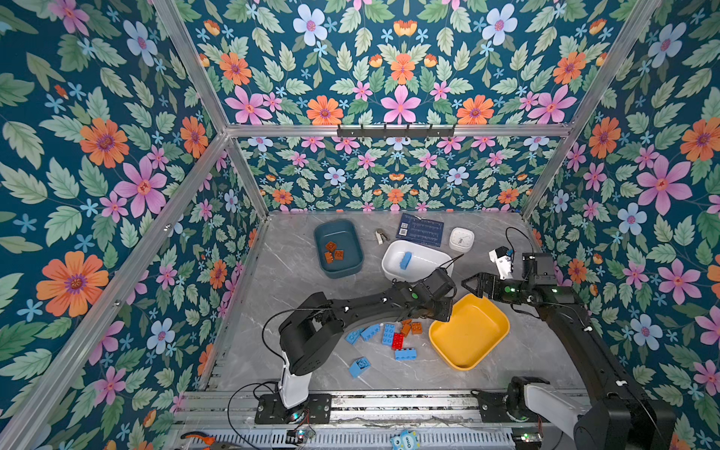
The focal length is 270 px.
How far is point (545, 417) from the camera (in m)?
0.583
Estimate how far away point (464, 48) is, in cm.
76.9
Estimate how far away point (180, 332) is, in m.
0.775
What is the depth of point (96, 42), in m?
0.549
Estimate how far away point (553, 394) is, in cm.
58.0
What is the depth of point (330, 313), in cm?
49.5
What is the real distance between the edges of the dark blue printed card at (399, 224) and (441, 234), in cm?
18.1
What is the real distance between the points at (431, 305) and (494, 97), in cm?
68.6
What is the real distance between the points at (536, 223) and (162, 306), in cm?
135.8
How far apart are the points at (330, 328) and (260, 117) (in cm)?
79.2
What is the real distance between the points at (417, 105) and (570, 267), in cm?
78.4
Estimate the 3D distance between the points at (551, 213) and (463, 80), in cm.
63.1
